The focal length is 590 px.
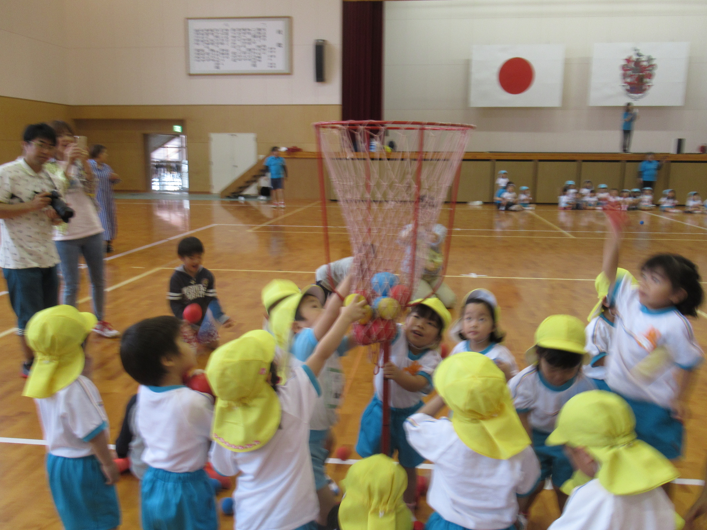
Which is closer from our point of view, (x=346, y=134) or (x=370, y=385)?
(x=346, y=134)

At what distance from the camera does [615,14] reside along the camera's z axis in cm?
1805

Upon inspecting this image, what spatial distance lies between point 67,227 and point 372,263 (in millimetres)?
3138

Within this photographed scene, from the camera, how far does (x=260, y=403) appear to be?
171cm

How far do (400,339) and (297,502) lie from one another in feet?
3.20

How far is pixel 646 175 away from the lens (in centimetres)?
1627

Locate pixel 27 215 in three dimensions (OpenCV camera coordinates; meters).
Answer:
(-2.15, -0.32, 3.88)

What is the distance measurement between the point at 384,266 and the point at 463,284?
464 cm

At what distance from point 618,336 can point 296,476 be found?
144 centimetres

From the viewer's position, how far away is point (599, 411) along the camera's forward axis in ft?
5.16

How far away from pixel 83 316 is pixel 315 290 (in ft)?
3.62

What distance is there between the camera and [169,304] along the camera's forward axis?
17.6ft

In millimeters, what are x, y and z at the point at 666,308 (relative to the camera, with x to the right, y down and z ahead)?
(1232, 171, 2296)

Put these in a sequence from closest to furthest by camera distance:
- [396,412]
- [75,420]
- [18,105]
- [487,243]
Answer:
[75,420], [396,412], [487,243], [18,105]

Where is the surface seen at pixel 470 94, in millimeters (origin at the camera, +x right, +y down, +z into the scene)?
(3721, -5399, 18677)

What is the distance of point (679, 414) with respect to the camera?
2167 millimetres

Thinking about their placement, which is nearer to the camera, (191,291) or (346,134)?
(346,134)

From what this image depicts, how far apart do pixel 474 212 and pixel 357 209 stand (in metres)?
13.3

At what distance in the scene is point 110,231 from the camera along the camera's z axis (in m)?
8.53

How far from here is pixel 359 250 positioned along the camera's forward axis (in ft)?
7.93

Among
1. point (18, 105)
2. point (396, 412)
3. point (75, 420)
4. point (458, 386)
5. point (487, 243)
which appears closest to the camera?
point (458, 386)

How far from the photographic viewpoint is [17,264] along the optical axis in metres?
3.81

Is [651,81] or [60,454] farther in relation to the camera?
[651,81]
